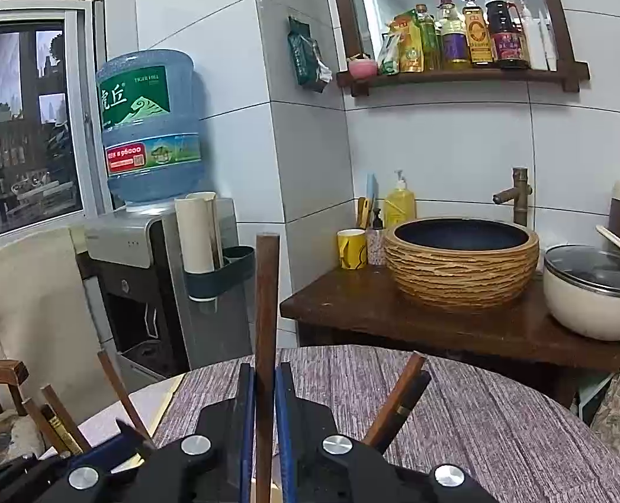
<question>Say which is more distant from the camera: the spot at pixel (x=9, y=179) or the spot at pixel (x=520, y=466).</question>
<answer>The spot at pixel (x=9, y=179) lies farther out.</answer>
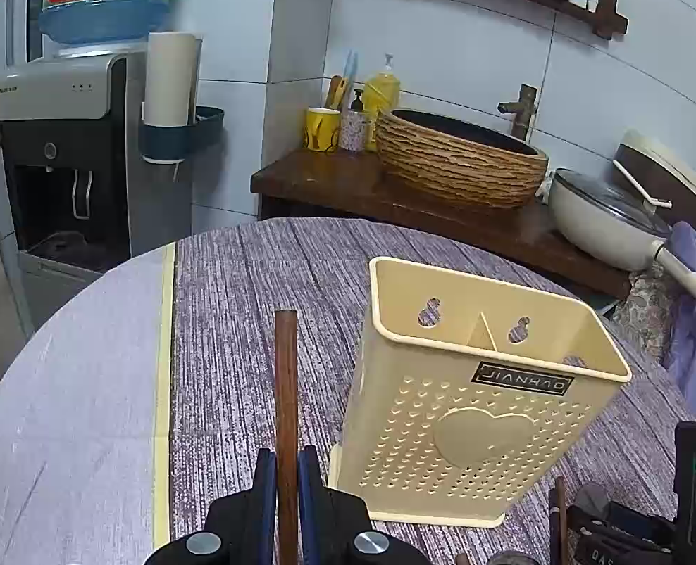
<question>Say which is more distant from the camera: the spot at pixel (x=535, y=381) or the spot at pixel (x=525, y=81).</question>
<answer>The spot at pixel (x=525, y=81) lies farther out.</answer>
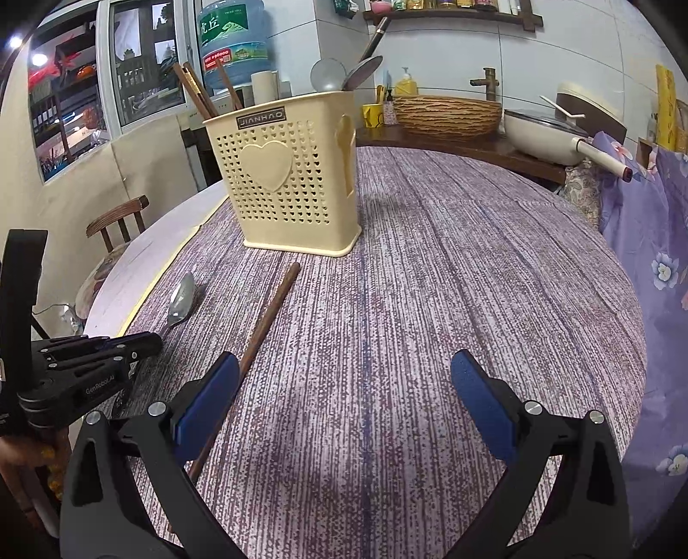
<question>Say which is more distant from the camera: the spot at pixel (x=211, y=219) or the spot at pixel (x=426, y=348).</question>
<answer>The spot at pixel (x=211, y=219) lies farther out.</answer>
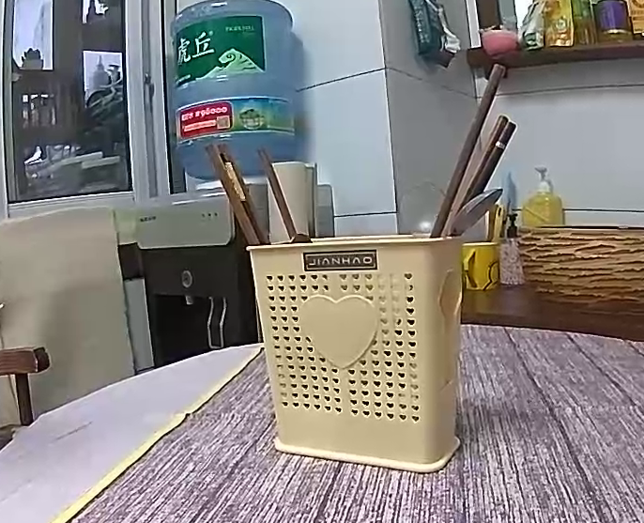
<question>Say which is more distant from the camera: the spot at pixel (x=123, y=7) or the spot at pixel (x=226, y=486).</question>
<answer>The spot at pixel (x=123, y=7) lies farther out.</answer>
